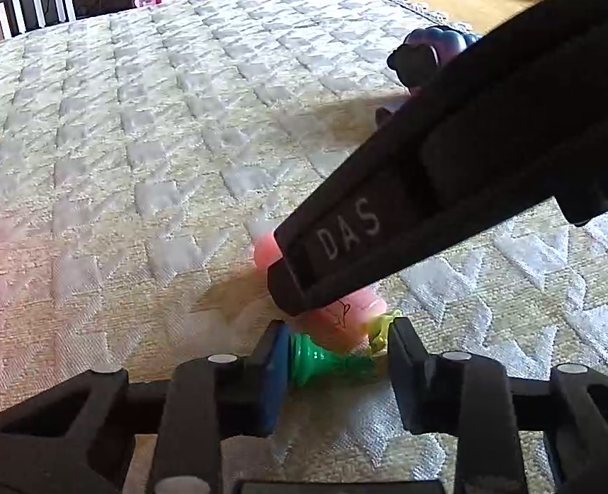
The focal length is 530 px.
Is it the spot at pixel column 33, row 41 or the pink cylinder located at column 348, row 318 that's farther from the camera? I think the spot at pixel column 33, row 41.
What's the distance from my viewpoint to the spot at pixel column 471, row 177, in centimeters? It's about 6.1 centimeters away.
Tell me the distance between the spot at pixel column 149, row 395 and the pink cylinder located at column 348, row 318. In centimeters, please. Around 7.7 centimeters, point to point.
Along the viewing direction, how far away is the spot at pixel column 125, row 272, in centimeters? It's roughly 20.5 centimeters from the lens.
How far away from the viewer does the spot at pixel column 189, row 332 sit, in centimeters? About 17.9 centimeters.
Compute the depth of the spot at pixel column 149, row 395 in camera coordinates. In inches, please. 3.8 inches.
